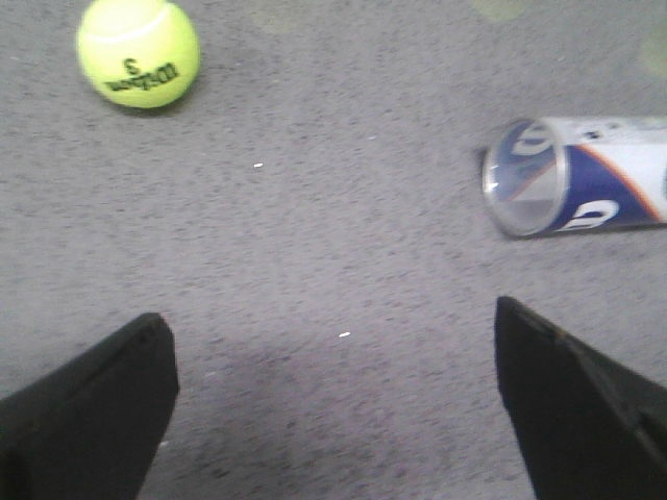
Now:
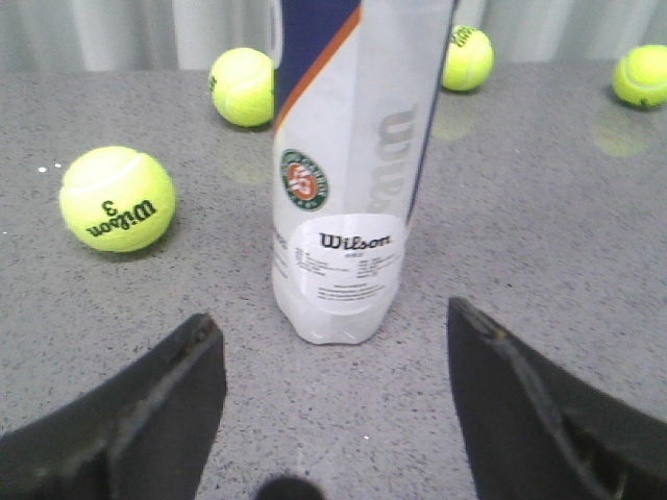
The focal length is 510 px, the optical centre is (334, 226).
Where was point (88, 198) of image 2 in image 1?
[109, 51]
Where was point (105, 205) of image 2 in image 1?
[127, 63]
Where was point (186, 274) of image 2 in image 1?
[200, 144]
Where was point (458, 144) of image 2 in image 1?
[506, 39]
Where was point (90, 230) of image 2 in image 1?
[108, 84]
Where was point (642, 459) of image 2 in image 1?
on the gripper
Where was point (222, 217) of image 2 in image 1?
[243, 83]
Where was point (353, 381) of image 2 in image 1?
[345, 286]
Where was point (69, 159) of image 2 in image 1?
out of view
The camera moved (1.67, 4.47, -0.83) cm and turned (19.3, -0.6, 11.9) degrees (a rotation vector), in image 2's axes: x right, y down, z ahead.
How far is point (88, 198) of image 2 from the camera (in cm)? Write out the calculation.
Match in image 1: (109, 51)
Lens distortion: small
Without the rotation = (109, 51) rotated by (-19.3, 0.6, -11.9) degrees = (112, 275)
Shift in y = 275 - 198 = 77 px
Pixels from centre = 275 - 226 = 49 px
Depth = (focal length * move down - pixels from centre * move ahead) / shift = (510 * 4.47 - 49 * (-0.83)) / 77 = (2279.7 - (-40.67)) / 77 = 2320.37 / 77 = 30.1 cm
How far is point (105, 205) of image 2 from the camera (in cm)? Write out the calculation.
Match in image 1: (127, 63)
Lens distortion: small
Without the rotation = (127, 63) rotated by (-19.3, 0.6, -11.9) degrees = (130, 282)
Shift in y = 282 - 205 = 77 px
Pixels from centre = 282 - 226 = 56 px
Depth = (focal length * move down - pixels from centre * move ahead) / shift = (510 * 4.47 - 56 * (-0.83)) / 77 = (2279.7 - (-46.48)) / 77 = 2326.18 / 77 = 30.2 cm
